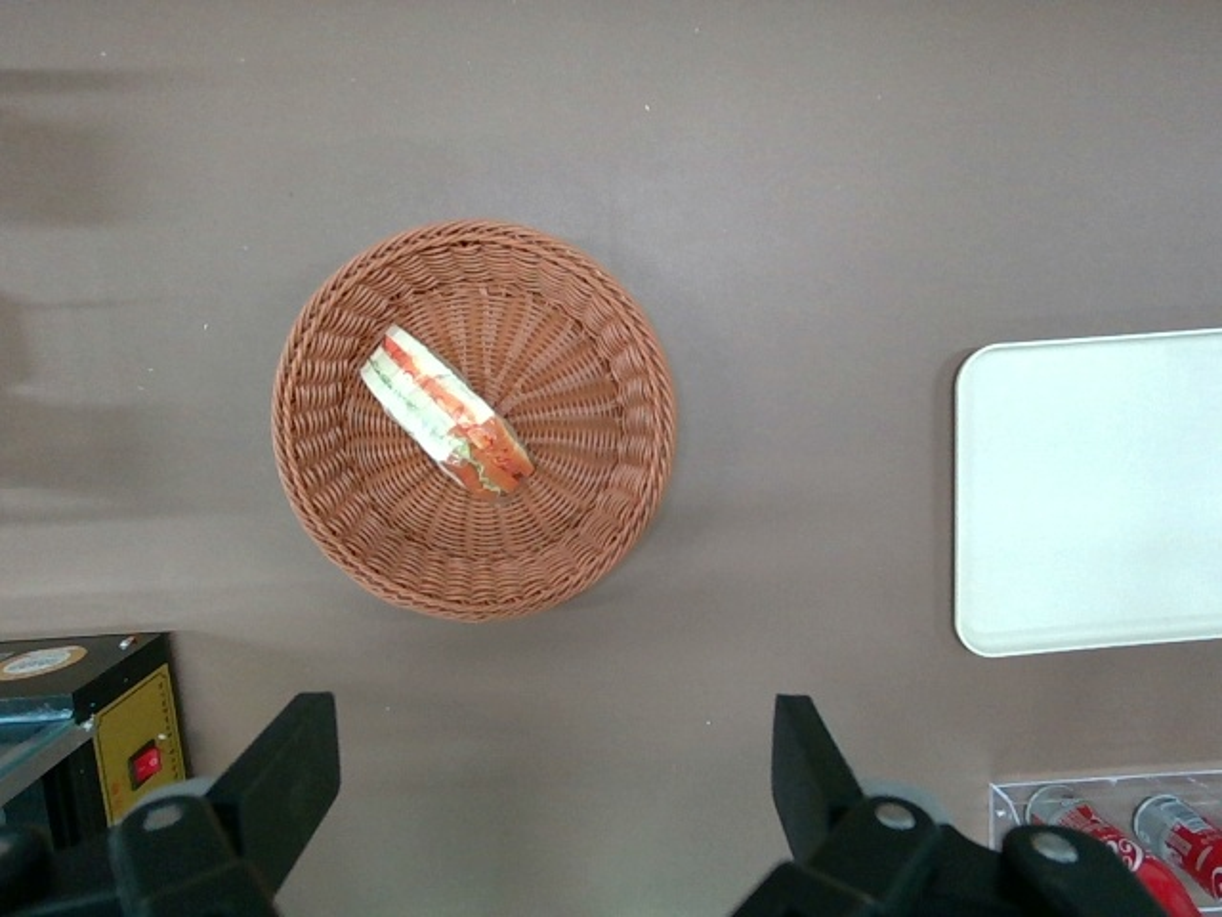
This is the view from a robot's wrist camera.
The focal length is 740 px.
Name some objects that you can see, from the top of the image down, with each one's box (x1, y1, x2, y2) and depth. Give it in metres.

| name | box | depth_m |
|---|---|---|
| brown wicker basket | [273, 222, 676, 621] | 0.574 |
| white tray | [955, 331, 1222, 657] | 0.616 |
| clear plastic bin | [989, 770, 1222, 913] | 0.653 |

